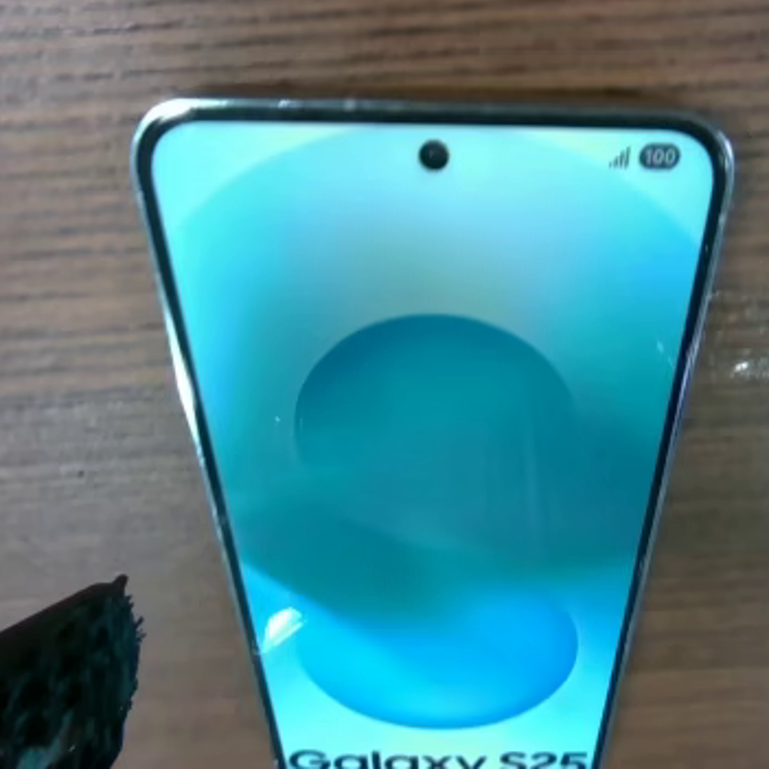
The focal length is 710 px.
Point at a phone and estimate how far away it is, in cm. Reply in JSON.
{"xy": [432, 261], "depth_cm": 9.2}
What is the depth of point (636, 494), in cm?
11.7
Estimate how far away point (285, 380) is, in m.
0.10
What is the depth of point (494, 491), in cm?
11.4
